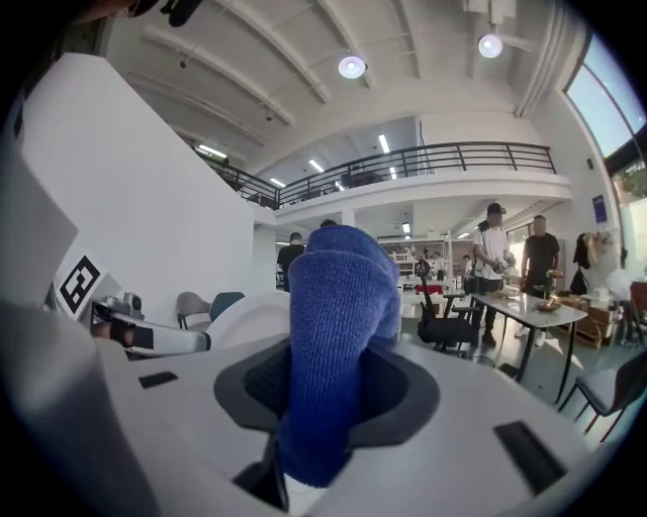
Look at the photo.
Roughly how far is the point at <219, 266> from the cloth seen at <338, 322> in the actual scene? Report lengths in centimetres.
220.7

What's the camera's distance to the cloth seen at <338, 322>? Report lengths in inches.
3.3

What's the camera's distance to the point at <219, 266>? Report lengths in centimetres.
177.5

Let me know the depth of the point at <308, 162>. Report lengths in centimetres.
561.8

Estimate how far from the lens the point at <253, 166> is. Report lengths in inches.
208.7

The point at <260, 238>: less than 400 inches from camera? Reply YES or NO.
YES

